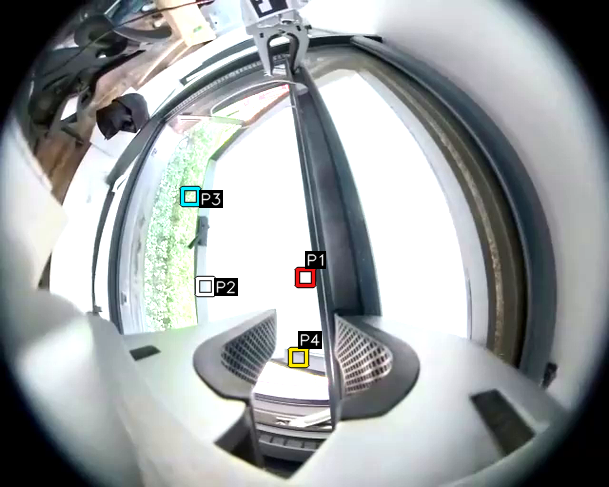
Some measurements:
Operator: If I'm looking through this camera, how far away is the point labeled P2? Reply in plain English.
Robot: I'd say 48.2 cm.
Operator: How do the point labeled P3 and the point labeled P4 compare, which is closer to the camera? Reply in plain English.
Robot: Going with the point labeled P4.
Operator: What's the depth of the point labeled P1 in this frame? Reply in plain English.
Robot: Approximately 29.3 cm.
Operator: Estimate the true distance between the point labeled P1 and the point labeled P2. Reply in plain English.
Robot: About 44.4 cm.
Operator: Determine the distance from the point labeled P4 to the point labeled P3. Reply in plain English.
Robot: Around 470.2 cm.
